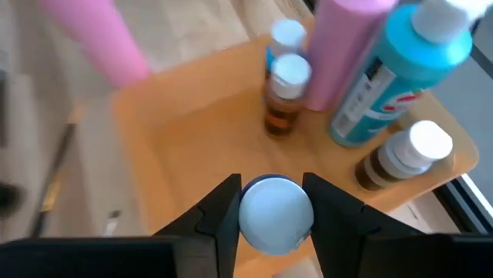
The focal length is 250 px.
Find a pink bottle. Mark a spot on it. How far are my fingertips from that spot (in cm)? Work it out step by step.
Where the fingertips would meet: pixel (275, 181), depth ~ 10.9 cm
Pink bottle: pixel (89, 18), depth ~ 20.3 cm
Forward = object depth - fingertip depth = 20.3 - 10.9 = 9.4 cm
Right of the fingertips ~ -14.4 cm
Down from the fingertips ~ -11.7 cm
Total distance = sqrt(forward**2 + right**2 + down**2) = sqrt(9.4**2 + (-14.4)**2 + (-11.7)**2) = 20.8 cm
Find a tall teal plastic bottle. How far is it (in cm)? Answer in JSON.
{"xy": [424, 46], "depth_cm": 13.9}
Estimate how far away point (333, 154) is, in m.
0.261
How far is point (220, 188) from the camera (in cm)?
8.8
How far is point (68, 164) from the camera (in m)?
0.257
